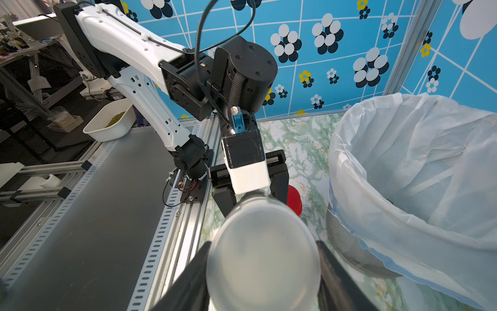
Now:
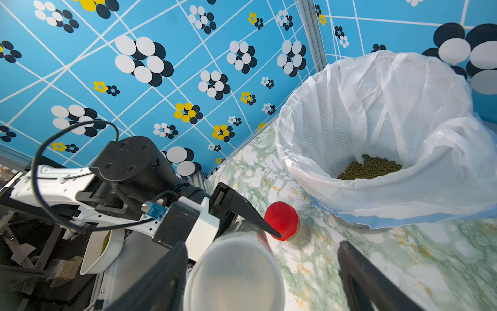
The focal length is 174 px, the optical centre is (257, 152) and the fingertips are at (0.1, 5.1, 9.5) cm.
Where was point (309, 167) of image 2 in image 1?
[360, 174]
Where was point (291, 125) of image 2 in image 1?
[356, 125]
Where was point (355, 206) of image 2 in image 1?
[376, 237]
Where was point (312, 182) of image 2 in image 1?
[357, 189]
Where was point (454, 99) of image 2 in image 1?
out of view
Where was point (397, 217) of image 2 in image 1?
[413, 273]
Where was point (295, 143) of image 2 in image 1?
[351, 145]
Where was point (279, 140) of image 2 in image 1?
[340, 132]
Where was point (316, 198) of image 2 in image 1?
[340, 207]
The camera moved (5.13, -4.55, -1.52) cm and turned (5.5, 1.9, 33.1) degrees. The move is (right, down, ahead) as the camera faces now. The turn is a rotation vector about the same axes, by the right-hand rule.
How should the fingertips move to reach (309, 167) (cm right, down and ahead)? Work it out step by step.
Match in image 1: (360, 174)
Lens distortion: small
Corrected for the turn = (360, 174) rotated by (-5.5, -1.9, -33.1) degrees = (353, 132)
Parallax in x = 353 - 309 = 44 px
Pixels from centre = 353 - 257 = 96 px
Depth = (focal length * move right - pixels from centre * move ahead) / parallax = (174 * 5.13 - 96 * (-1.52)) / 44 = (892.62 - (-145.92)) / 44 = 1038.54 / 44 = 23.6 cm
Right of the camera ~ 6.9 cm
Down from the camera ~ 1.9 cm
From the fingertips = (right, down, depth) - fingertips = (6.9, 1.9, 23.6) - (0.1, 5.1, 9.5) = (6.8, -3.2, 14.1) cm
Is that point where the fingertips would close? no
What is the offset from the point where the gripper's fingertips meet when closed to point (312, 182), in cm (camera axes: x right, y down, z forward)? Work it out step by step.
Match in image 1: (357, 189)
Lens distortion: small
Corrected for the turn = (357, 189) rotated by (-5.5, -1.9, -33.1) degrees = (359, 146)
Parallax in x = 359 - 312 = 47 px
Pixels from centre = 359 - 257 = 102 px
Depth = (focal length * move right - pixels from centre * move ahead) / parallax = (174 * 5.13 - 102 * (-1.52)) / 47 = (892.62 - (-155.04)) / 47 = 1047.66 / 47 = 22.3 cm
Right of the camera ~ 6.9 cm
Down from the camera ~ 3.6 cm
From the fingertips = (right, down, depth) - fingertips = (6.9, 3.6, 22.3) - (0.1, 5.1, 9.5) = (6.8, -1.5, 12.8) cm
Is that point where the fingertips would close? no
